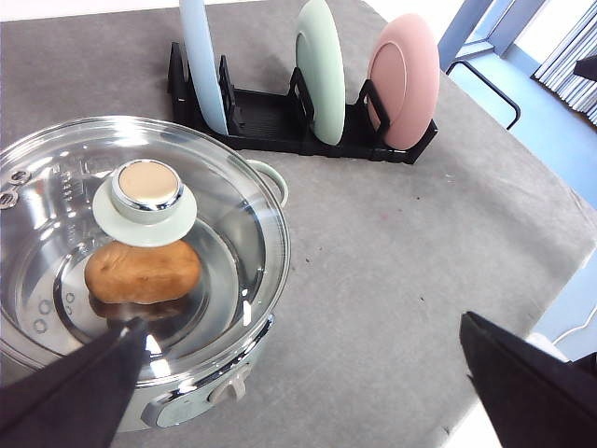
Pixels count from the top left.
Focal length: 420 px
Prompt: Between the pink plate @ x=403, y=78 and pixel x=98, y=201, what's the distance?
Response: 18.2 inches

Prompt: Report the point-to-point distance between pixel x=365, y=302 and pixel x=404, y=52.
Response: 14.0 inches

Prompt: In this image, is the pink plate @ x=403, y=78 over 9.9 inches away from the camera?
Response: yes

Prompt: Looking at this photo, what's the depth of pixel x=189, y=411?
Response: 12.9 inches

